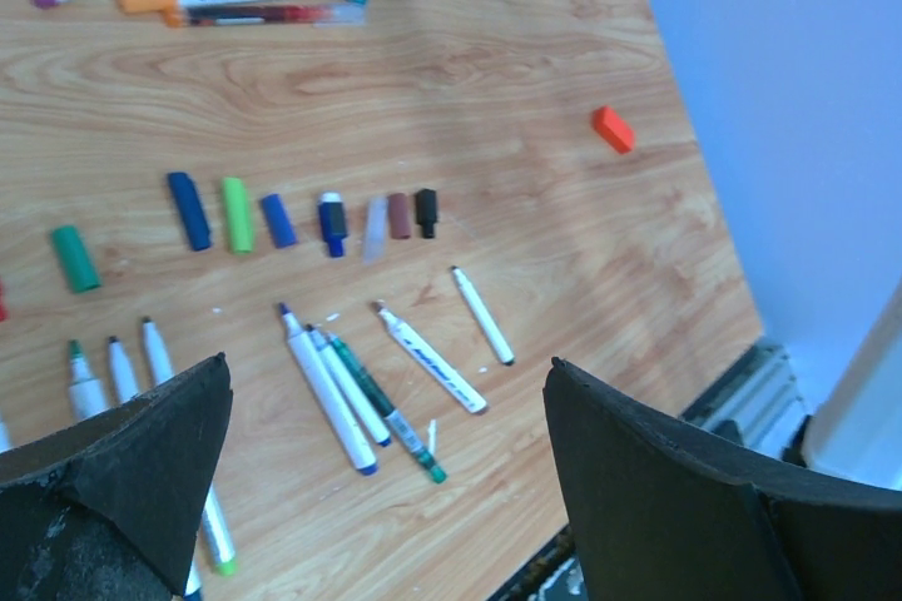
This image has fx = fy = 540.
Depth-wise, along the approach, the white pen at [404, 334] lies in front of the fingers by 12cm.
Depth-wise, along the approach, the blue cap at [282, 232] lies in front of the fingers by 15cm.
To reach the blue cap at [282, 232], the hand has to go left.
